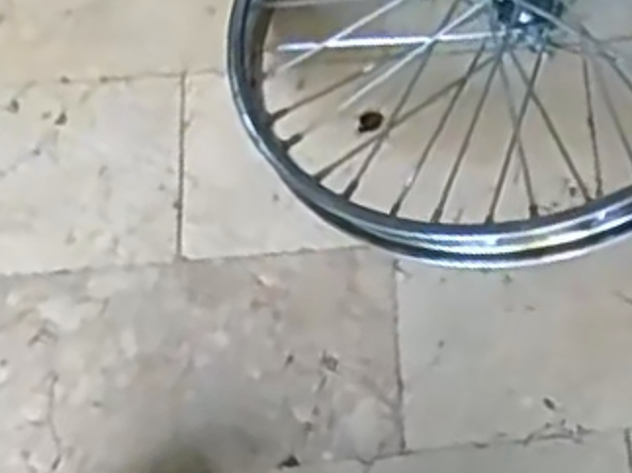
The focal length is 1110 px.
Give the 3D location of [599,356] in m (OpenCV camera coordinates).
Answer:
(0.192, 0.083, 0.736)

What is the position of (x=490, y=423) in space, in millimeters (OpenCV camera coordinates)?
(117, 126, 738)

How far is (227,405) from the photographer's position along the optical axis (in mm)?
770

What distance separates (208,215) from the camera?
83.1 centimetres

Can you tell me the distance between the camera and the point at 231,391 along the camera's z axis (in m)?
0.77

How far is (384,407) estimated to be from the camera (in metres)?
0.75

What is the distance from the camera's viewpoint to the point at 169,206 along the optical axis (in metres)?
0.83

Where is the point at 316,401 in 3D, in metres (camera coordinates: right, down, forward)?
(0.002, 0.111, 0.762)

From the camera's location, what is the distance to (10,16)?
903 millimetres

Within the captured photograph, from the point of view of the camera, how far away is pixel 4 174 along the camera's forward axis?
86.3 cm

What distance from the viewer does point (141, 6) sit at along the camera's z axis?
35.11 inches

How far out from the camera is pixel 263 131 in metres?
0.77

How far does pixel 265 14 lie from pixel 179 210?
0.522 feet
